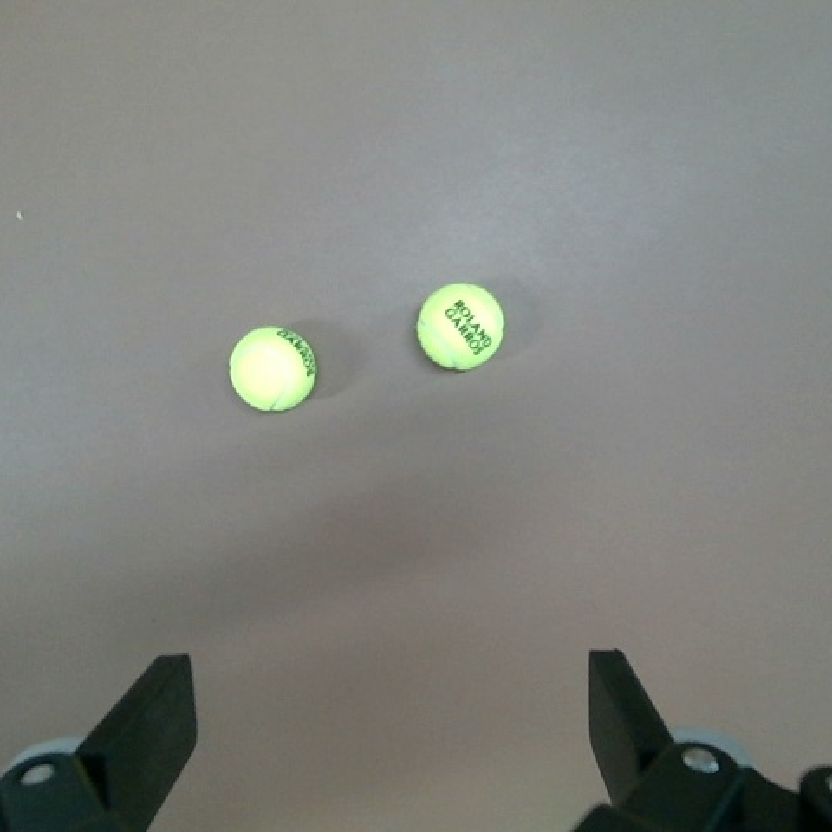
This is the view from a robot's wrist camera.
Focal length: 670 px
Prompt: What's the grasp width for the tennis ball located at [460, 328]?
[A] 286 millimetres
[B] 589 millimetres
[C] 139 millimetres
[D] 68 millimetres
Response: [D]

